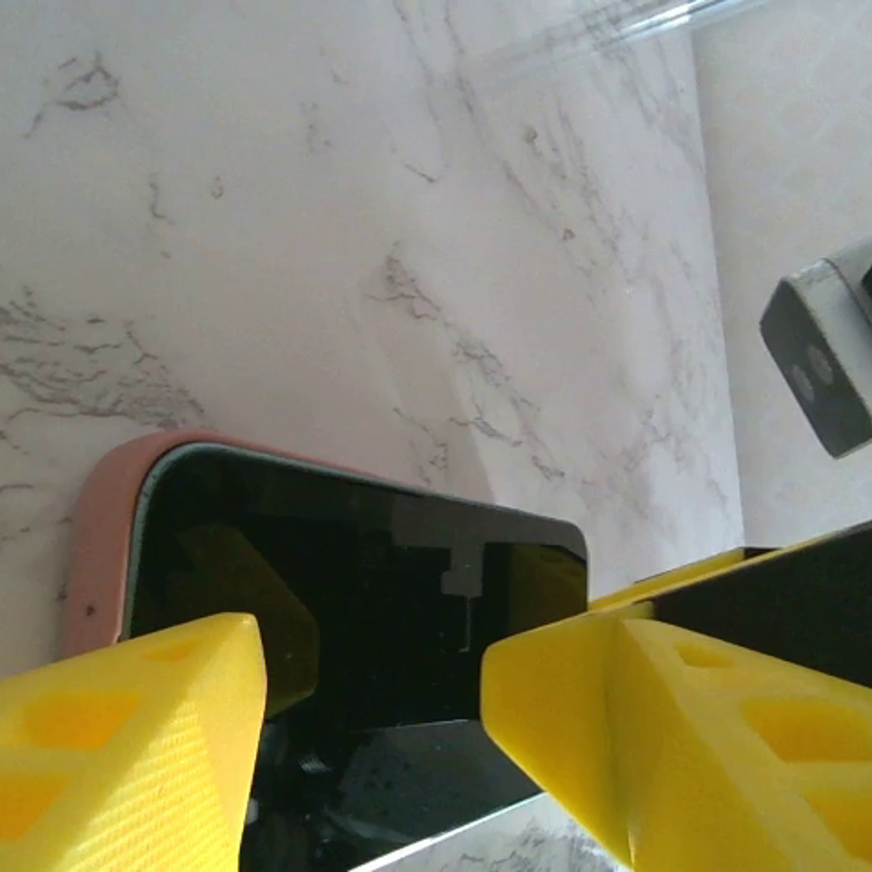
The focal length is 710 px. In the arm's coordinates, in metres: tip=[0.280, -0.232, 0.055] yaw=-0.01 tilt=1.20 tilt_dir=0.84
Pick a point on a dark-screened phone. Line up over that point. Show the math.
Dark-screened phone: at (369, 609)
Spot straight below the gripper: (268, 647)
Gap right in the image ~ 0.024 m
Gap up in the image ~ 0.006 m
Image right, in the arm's axes = (cos(yaw), sin(yaw)) = (cos(-0.01), sin(-0.01)) = (1.000, -0.010)
Image up, in the arm's axes = (-sin(yaw), cos(yaw)) = (0.010, 1.000)
Move = gap right * image right + gap up * image up = 0.024 * (1.000, -0.010) + 0.006 * (0.010, 1.000) = (0.024, 0.006) m
New position = tip + move = (0.280, -0.232) + (0.024, 0.006) = (0.304, -0.226) m
Distance to move = sqrt(0.024**2 + 0.006**2) = 0.025 m
Lined up to begin with (within 0.02 m)? 0.025 >= 0.02, so no
